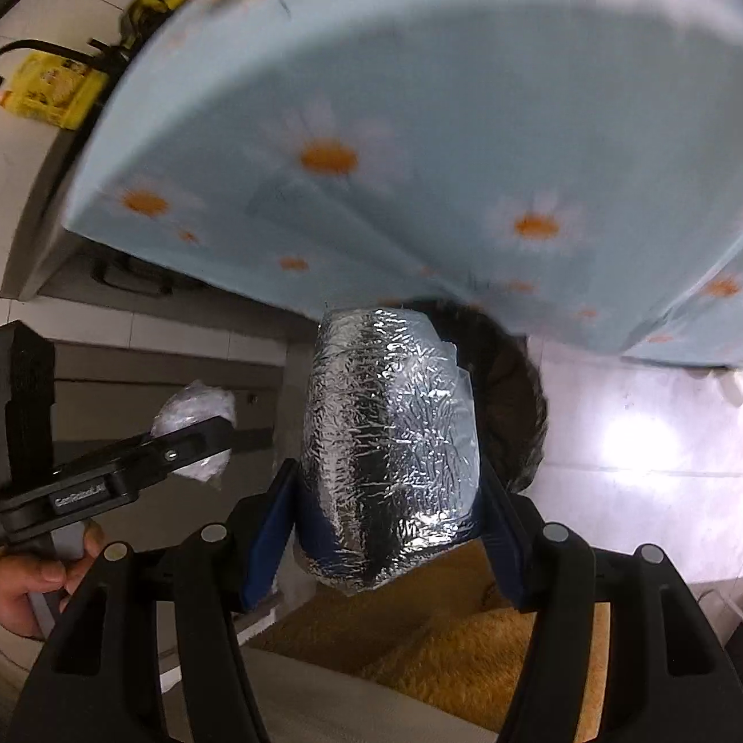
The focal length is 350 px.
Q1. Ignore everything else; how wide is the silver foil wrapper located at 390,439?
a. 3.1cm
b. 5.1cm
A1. b

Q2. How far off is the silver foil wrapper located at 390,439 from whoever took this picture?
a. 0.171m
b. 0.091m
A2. b

